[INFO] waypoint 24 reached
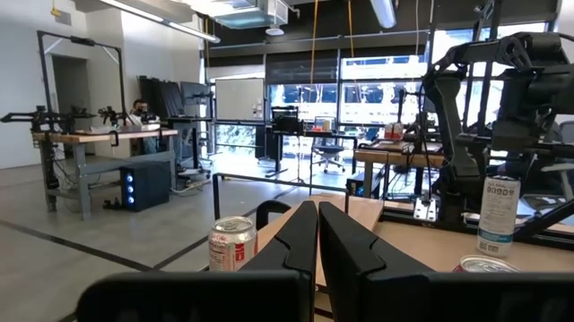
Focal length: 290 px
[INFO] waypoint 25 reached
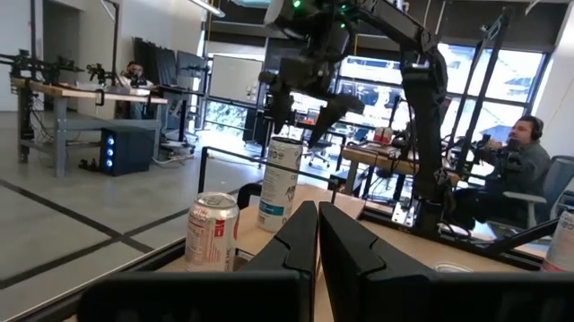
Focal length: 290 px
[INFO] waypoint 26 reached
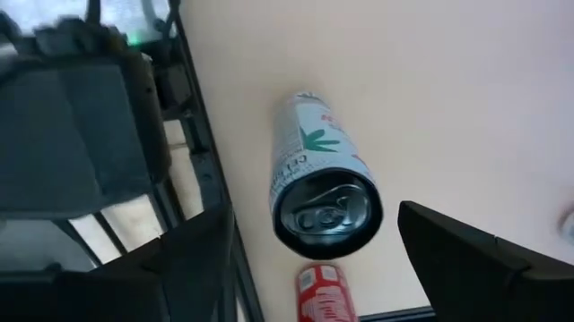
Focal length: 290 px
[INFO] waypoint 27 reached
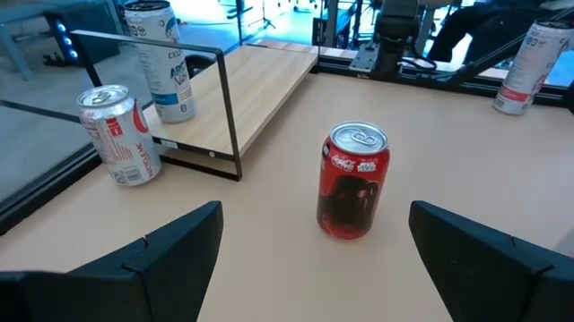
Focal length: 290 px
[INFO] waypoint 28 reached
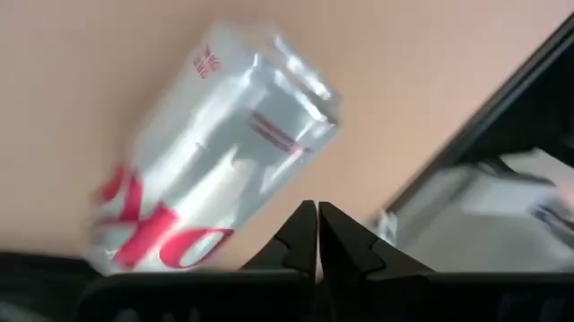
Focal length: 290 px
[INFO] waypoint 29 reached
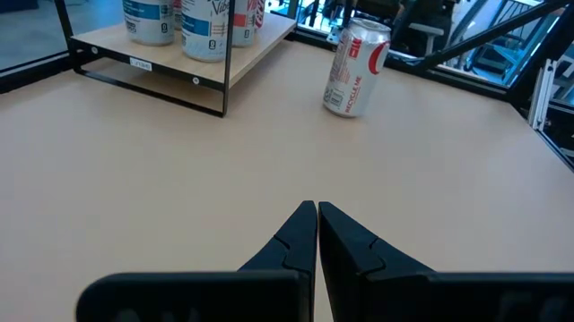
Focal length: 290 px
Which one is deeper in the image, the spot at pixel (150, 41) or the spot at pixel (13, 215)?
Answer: The spot at pixel (150, 41)
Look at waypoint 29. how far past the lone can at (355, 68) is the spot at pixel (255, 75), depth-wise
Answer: 0.11 metres
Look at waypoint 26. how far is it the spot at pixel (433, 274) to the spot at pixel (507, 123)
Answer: 0.31 metres
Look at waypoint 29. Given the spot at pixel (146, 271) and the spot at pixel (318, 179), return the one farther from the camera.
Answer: The spot at pixel (318, 179)
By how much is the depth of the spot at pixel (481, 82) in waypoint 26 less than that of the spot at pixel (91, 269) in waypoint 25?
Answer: 1.57 metres
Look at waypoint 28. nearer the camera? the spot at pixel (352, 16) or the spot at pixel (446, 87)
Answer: The spot at pixel (352, 16)
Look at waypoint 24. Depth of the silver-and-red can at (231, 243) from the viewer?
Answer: 0.37 metres
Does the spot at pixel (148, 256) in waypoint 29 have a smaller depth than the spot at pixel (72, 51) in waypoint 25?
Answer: Yes
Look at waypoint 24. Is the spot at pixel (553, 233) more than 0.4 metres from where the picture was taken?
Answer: Yes
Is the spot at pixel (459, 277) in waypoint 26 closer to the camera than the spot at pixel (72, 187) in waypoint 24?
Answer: Yes
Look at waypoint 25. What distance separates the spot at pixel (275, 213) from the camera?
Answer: 0.46 metres
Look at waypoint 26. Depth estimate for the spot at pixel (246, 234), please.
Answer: 0.35 metres
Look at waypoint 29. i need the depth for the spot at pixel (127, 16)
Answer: 0.36 metres
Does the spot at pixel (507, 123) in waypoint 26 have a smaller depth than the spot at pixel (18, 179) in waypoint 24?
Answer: Yes
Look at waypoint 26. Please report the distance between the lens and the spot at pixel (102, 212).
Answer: 0.31 metres
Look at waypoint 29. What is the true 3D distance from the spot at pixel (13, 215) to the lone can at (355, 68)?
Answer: 0.38 metres
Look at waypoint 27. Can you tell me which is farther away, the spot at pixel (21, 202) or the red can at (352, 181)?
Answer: The spot at pixel (21, 202)
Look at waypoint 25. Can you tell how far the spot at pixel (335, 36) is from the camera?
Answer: 0.48 metres
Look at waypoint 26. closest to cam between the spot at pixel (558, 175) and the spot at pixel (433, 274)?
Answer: The spot at pixel (433, 274)
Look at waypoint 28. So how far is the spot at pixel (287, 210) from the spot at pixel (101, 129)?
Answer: 0.18 metres
